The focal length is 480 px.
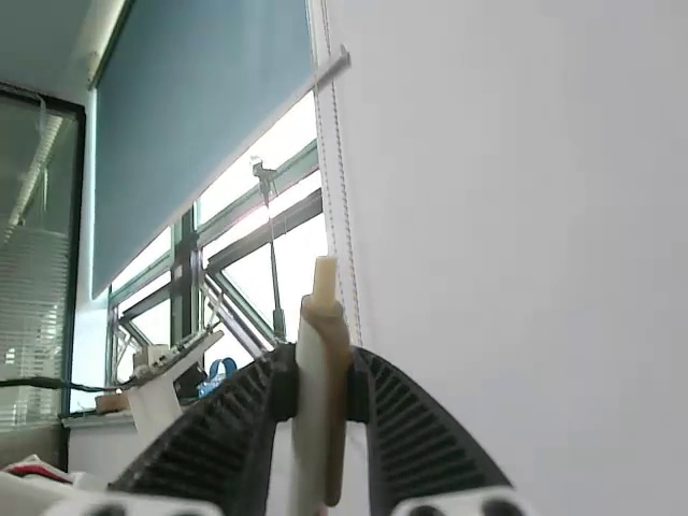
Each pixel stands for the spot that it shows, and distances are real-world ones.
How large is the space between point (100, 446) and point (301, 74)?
1.285m

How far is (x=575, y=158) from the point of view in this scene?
0.489m

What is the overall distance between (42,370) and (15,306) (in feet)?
0.886

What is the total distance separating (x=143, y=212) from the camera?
1.500 metres

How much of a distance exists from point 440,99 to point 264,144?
23.77 inches

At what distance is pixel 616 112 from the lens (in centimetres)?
46.5

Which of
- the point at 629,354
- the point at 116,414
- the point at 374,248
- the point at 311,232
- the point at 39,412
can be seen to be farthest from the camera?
the point at 39,412

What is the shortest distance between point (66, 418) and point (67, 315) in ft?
1.401

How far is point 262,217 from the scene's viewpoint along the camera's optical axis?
1197mm

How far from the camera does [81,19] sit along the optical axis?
1971mm

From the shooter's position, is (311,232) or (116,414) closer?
(311,232)

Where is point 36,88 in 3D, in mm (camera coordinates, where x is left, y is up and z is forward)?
(1415, 755, 2154)

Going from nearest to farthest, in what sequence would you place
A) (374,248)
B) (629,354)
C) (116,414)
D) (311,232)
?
1. (629,354)
2. (374,248)
3. (311,232)
4. (116,414)

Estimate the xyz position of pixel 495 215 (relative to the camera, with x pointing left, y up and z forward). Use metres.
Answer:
(-0.160, 0.049, 0.550)

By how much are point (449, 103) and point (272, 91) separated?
468 mm

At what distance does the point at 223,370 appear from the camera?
1.011 meters

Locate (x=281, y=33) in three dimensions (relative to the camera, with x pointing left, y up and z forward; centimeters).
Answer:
(14.5, 44.5, 96.4)

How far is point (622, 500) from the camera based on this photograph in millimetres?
415

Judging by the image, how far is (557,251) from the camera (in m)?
0.490

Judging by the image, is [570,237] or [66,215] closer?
[570,237]

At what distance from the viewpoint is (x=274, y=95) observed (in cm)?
95.6

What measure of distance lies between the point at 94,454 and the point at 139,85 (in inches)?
48.49
